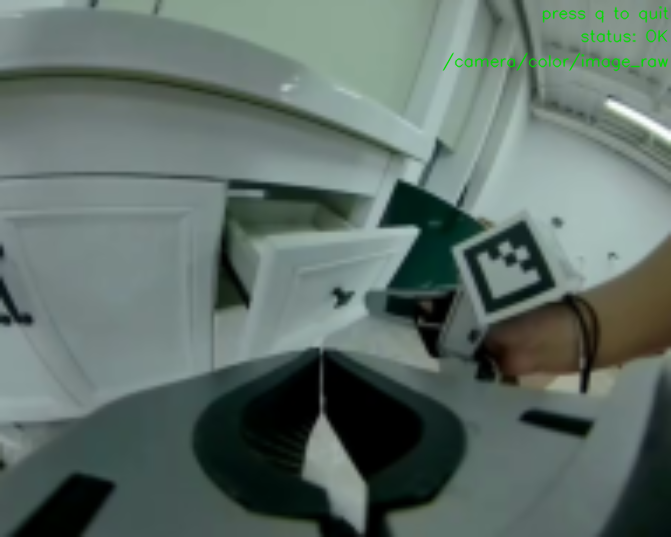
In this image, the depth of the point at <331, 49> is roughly 0.715 m.
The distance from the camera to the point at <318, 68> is 0.749 m.
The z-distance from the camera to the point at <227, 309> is 0.361 m.
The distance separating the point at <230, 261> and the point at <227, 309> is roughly 0.099 m.
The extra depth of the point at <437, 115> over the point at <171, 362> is 0.826 m.
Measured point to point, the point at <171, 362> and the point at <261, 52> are 0.492 m apart.
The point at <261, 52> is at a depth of 0.137 m.
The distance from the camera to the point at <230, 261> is 0.316 m.
